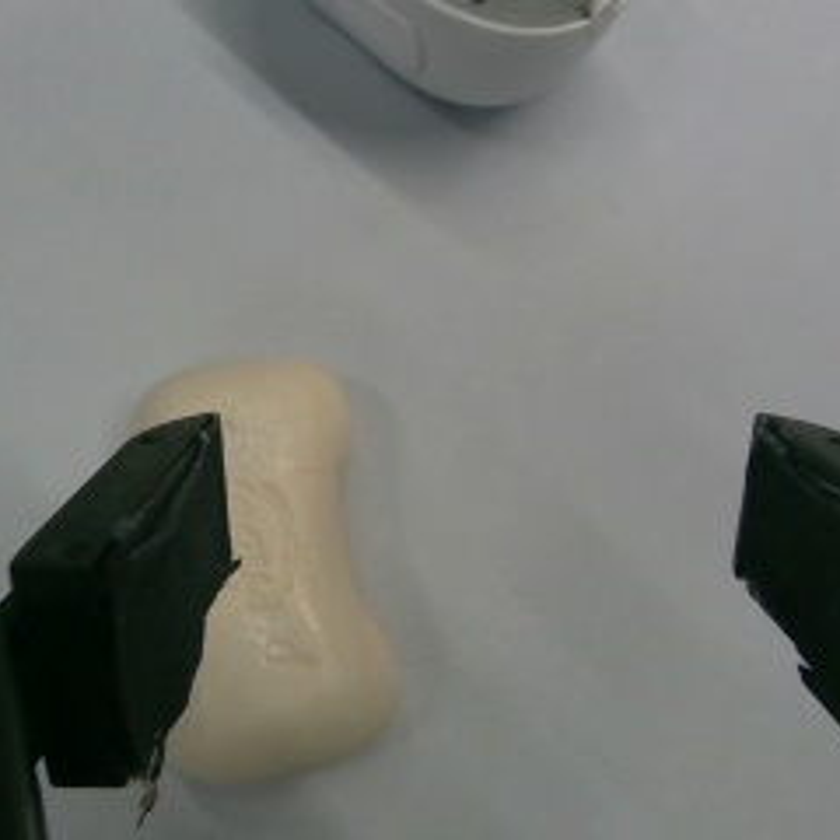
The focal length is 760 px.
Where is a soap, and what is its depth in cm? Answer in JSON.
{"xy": [292, 698], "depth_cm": 15.0}
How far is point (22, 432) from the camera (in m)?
0.19
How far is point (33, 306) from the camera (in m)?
0.20
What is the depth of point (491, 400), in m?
0.21
